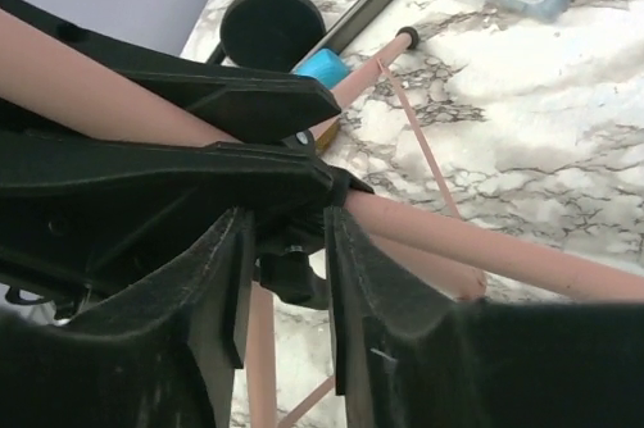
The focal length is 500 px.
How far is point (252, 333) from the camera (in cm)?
20.1
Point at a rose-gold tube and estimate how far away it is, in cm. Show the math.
Pixel: (536, 265)
Endpoints: (521, 280), (533, 244)
Size in pixels = sqrt((533 - 521)^2 + (280 - 244)^2) = 38 px
Real size ≈ 1.2 cm
Distance from the camera = focal length * real size / size in pixels = 500 * 1.2 / 38 = 15.8 cm
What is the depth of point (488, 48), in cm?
41.1
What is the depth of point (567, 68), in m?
0.358
